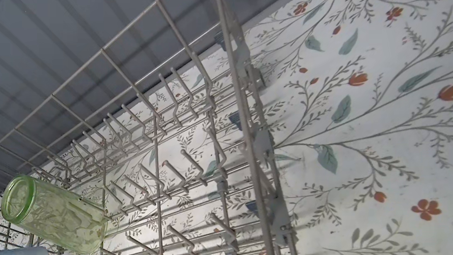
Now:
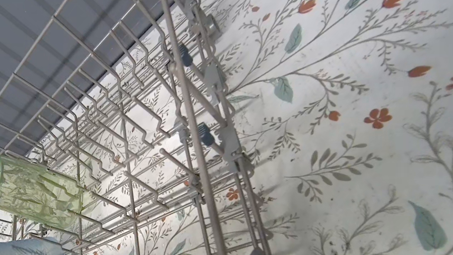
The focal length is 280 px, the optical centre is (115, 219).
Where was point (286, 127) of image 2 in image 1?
[328, 197]
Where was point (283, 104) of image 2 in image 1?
[326, 172]
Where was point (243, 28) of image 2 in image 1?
[288, 86]
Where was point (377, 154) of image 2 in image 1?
[423, 246]
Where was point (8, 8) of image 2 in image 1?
[52, 28]
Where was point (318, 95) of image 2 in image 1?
[364, 172]
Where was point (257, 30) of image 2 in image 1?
[303, 92]
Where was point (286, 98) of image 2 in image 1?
[330, 167]
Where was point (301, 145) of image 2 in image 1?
[343, 219]
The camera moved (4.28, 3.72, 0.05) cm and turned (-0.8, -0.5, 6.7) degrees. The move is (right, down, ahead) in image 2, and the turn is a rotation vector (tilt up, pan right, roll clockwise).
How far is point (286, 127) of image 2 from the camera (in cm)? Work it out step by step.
Match in image 1: (328, 197)
Lens distortion: small, but non-square pixels can throw off triangulation
Depth by eye ≈ 28.4 cm
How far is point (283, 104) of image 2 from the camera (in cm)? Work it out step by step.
Match in image 1: (326, 172)
Lens distortion: small, but non-square pixels can throw off triangulation
Depth by eye ≈ 29.2 cm
